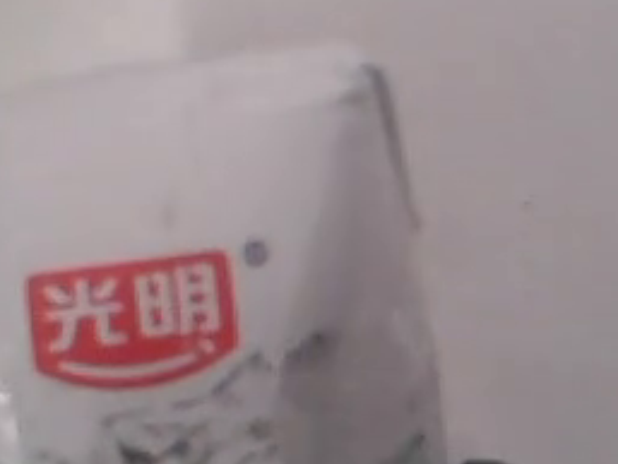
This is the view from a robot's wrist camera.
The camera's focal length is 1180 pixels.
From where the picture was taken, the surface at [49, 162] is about 10 cm away.
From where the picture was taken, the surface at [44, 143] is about 10 cm away.
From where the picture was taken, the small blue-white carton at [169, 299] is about 9 cm away.
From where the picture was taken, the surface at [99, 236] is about 10 cm away.
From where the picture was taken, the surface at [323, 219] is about 10 cm away.
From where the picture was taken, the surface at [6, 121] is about 10 cm away.
